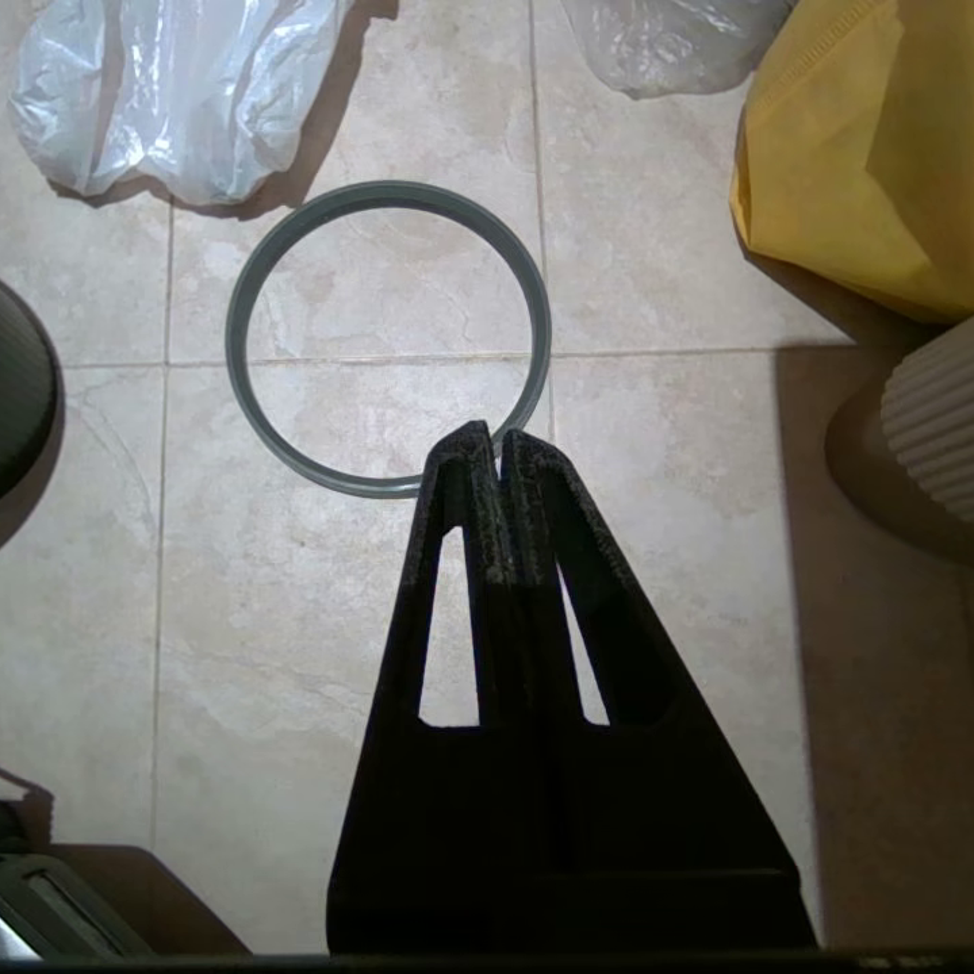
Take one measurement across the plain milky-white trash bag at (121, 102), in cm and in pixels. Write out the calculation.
True span: about 22.9 cm
Edge pixels: (10, 102), (311, 102)
Span in pixels = 311 - 10 = 301 px
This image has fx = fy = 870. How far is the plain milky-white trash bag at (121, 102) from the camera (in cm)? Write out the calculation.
Distance from the camera = focal length * true span / span in pixels = 870 * 22.9 / 301 = 66.2 cm
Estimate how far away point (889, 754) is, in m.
0.635
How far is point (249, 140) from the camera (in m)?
0.674
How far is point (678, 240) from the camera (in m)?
0.703
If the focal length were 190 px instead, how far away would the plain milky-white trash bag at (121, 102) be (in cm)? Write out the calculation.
Distance from the camera = focal length * true span / span in pixels = 190 * 22.9 / 301 = 14.5 cm
